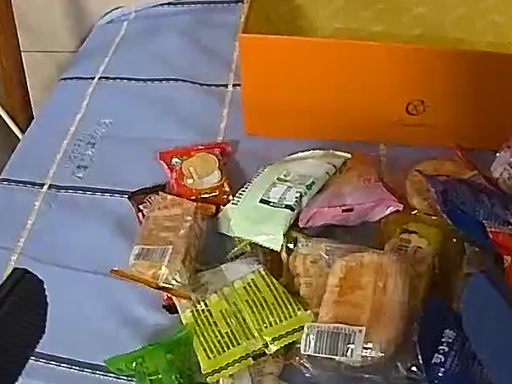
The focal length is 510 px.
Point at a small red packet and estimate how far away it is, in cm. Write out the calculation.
Pixel: (194, 167)
Opposite edges: (166, 174), (225, 174)
Span in the image = 225 − 166 = 59 px
Physical span ≈ 5.3 cm
Depth = focal length × physical span / span in the image = 510 × 5.3 / 59 = 45.8 cm
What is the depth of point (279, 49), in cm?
41.7
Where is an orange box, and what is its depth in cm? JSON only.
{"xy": [387, 44], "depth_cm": 39.8}
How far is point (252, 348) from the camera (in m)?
0.309
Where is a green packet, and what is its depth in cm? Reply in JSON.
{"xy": [162, 368], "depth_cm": 30.2}
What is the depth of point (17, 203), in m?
0.454
